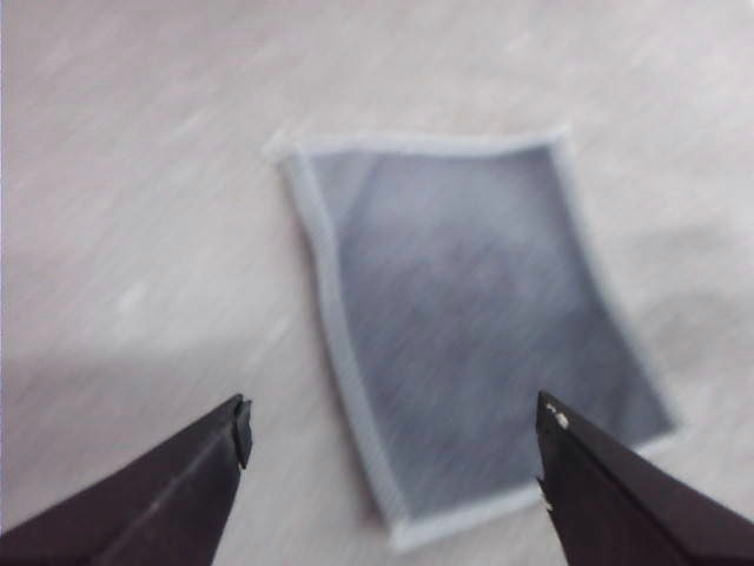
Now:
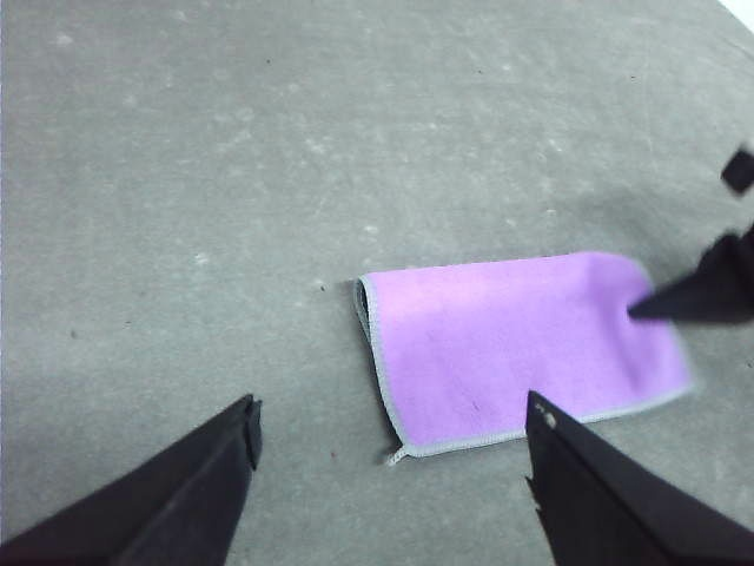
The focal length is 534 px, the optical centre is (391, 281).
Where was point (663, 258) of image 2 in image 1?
[657, 303]
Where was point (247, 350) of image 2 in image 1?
hidden
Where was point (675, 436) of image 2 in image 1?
hidden
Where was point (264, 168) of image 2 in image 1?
[215, 175]
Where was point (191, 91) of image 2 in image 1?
[125, 61]
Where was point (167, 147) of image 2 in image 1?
[88, 141]
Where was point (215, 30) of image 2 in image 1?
out of view
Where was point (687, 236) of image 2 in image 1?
[682, 276]
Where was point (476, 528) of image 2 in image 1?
out of view
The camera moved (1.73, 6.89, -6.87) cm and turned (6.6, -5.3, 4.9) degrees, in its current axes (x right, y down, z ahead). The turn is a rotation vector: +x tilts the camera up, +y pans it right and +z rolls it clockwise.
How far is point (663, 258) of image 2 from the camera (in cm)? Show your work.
Match in image 1: (657, 303)
Lens distortion: small
Without the rotation = (657, 303) rotated by (-6.6, 5.3, -4.9) degrees = (728, 341)
Shift in y = 341 - 258 = 83 px
Pixels from centre = 341 - 281 = 60 px
Depth = (focal length · move down - pixels from centre · move ahead) / shift = (534 · 6.89 - 60 · (-6.87)) / 83 = (3679.26 - (-412.2)) / 83 = 4091.46 / 83 = 49.3 cm
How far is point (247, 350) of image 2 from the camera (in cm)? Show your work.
Match in image 1: hidden, so can't triangulate
Depth ≈ 32.5 cm
